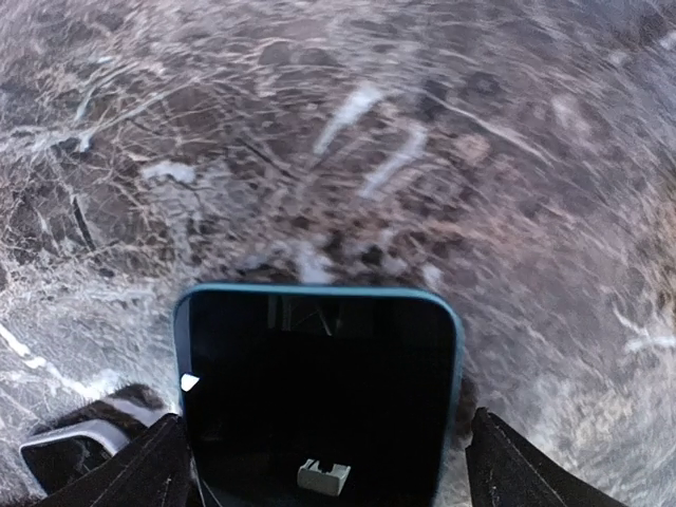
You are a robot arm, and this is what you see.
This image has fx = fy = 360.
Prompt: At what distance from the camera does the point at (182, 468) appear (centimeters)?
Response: 8.8 centimeters.

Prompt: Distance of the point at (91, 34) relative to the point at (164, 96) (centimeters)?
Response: 3.9 centimeters.

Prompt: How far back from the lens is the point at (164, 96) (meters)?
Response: 0.085 meters.

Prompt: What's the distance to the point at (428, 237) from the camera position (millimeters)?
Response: 90 millimeters.

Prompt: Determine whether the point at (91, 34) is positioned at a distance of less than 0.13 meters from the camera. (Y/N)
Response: Y.

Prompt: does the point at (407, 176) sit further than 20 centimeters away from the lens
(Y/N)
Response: N.

